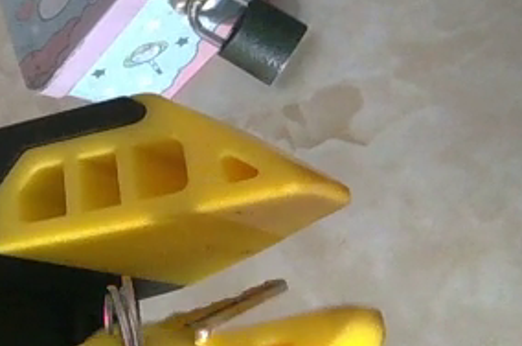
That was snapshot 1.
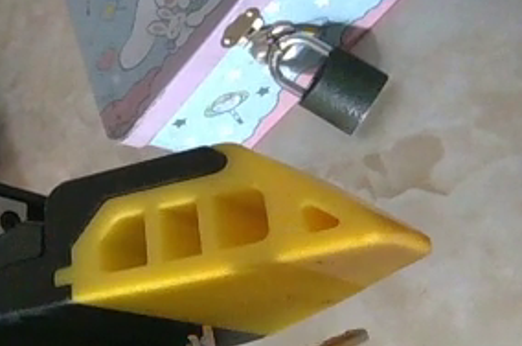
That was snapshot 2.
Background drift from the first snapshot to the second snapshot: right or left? right
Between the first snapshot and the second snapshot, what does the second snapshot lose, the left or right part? right
